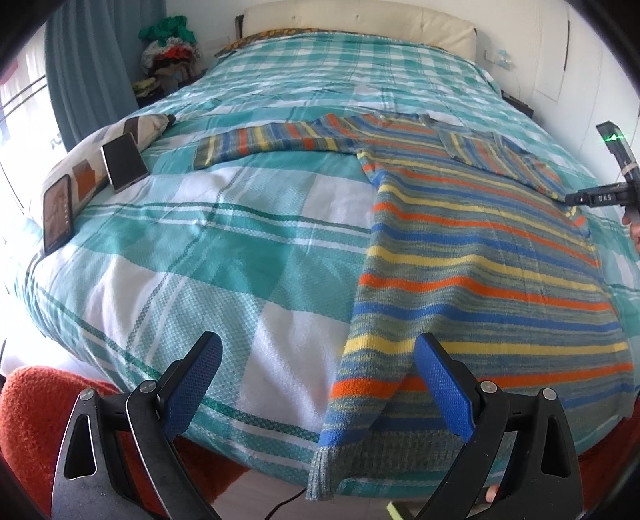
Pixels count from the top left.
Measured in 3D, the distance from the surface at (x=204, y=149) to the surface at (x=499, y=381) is 44.4 centimeters.
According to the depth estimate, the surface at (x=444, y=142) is 32.9 centimeters from the camera.
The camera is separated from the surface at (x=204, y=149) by 32.6 centimeters.
